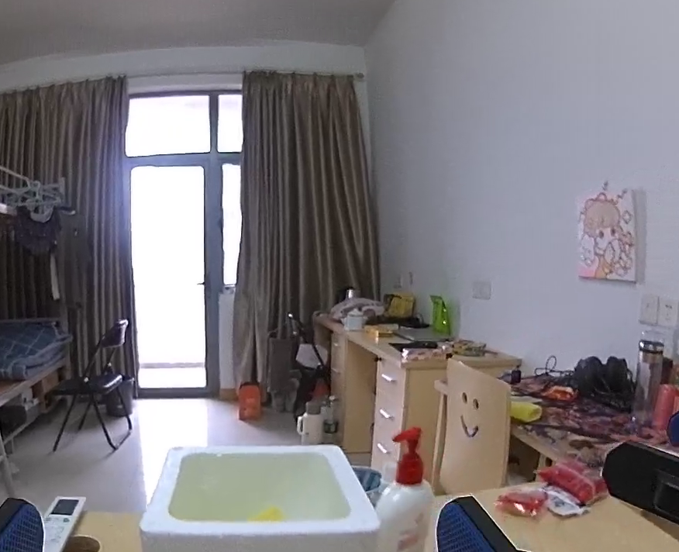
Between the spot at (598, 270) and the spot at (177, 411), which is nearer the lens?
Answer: The spot at (598, 270) is the nearer one.
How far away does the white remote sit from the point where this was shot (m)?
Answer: The white remote sits about 0.46 meters away.
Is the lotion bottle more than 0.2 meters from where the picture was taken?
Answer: Yes.
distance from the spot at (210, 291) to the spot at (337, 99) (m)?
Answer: 1.94 meters or so.
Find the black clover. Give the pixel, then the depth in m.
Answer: There isn't a black clover in this view.
